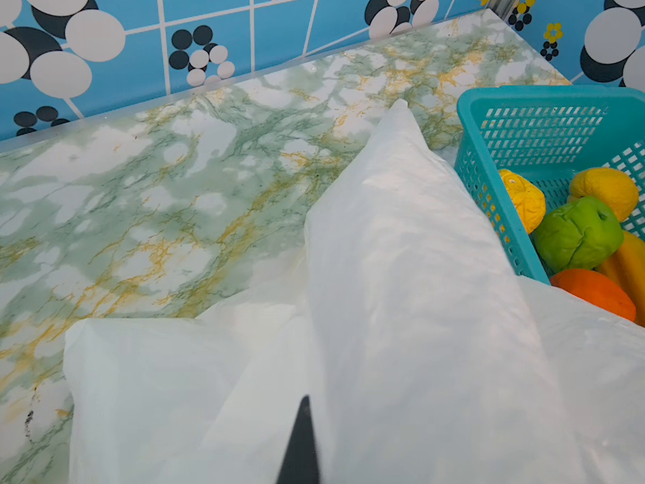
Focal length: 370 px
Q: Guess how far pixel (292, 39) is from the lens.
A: The camera is separated from pixel (292, 39) by 49.6 centimeters.
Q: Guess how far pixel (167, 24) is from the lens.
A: The camera is separated from pixel (167, 24) by 39.2 centimeters.
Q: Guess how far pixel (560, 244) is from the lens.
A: The camera is separated from pixel (560, 244) by 38.0 centimeters.
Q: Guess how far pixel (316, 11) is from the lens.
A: The camera is separated from pixel (316, 11) by 48.0 centimeters.
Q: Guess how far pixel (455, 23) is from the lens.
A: The camera is separated from pixel (455, 23) by 59.2 centimeters.
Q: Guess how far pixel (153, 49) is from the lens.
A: The camera is separated from pixel (153, 49) by 40.5 centimeters.
